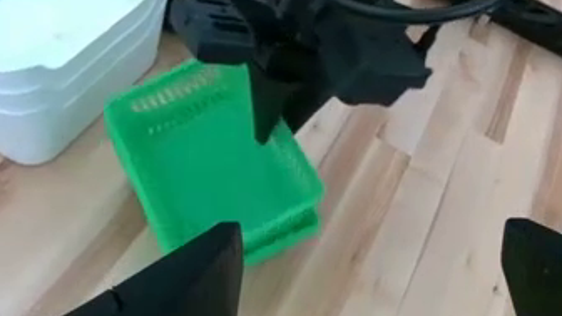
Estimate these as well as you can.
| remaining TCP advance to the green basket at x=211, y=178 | 331 millimeters |
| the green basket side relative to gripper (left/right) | left |
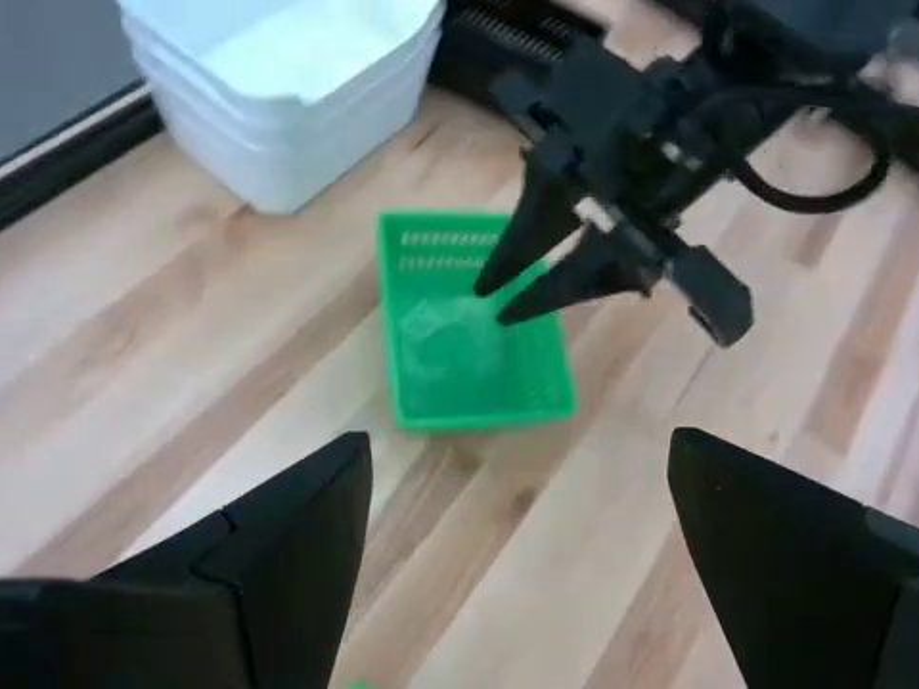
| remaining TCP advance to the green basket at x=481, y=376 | 321 millimeters |
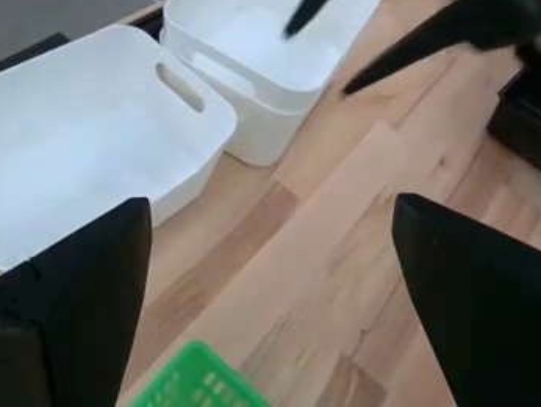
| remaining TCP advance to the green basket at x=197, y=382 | 128 millimeters |
